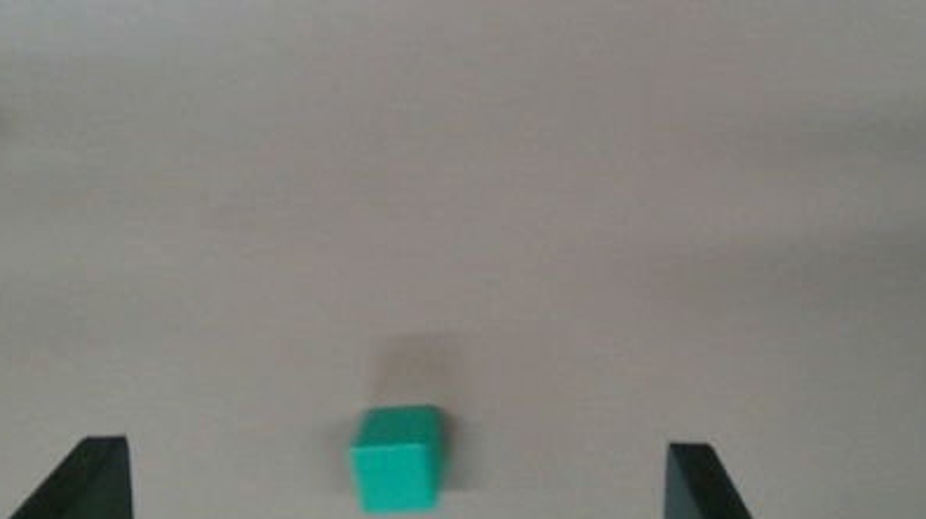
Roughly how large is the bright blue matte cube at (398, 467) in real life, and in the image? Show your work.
Physical size ≈ 6.6 cm
Edge pixels: (398, 407), (398, 510)
Size in pixels = 510 - 407 = 103 px
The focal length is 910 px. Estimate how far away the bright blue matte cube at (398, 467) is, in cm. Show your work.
Distance from the camera = focal length · physical size / size in pixels = 910 · 6.6 / 103 = 58.3 cm
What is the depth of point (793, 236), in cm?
56.9
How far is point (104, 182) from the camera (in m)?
0.613
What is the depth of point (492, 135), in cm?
57.5
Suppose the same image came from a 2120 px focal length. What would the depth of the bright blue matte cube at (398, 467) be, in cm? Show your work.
Distance from the camera = focal length · physical size / size in pixels = 2120 · 6.6 / 103 = 135.8 cm
